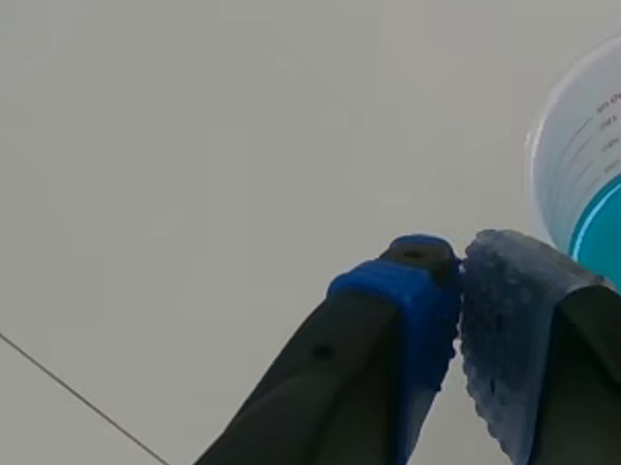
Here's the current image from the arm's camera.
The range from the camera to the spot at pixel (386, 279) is 10.3cm.
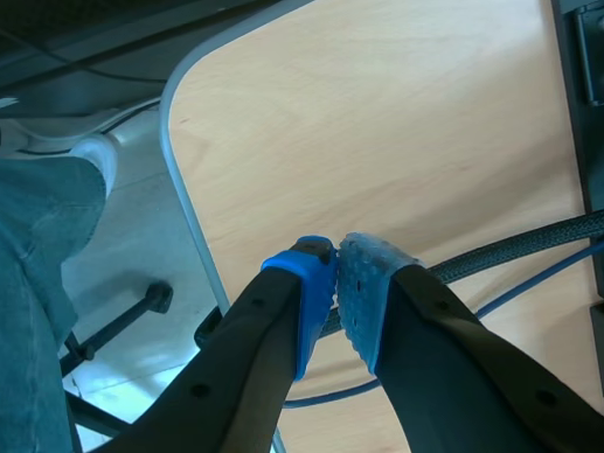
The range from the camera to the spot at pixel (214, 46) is 26.4cm.
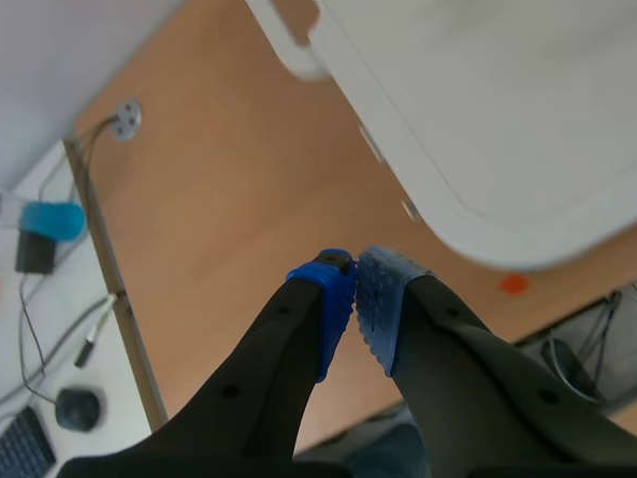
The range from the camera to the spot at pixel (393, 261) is 11.6cm.
